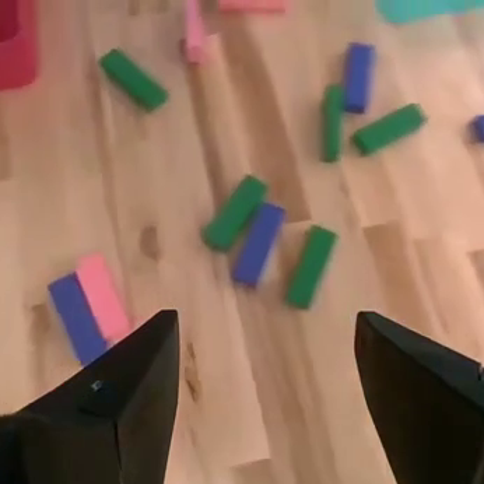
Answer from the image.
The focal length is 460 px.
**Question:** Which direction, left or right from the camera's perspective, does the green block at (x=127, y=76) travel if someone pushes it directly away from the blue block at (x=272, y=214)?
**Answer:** left

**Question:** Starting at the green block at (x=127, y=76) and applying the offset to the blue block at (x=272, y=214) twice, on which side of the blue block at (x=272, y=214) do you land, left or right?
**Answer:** right

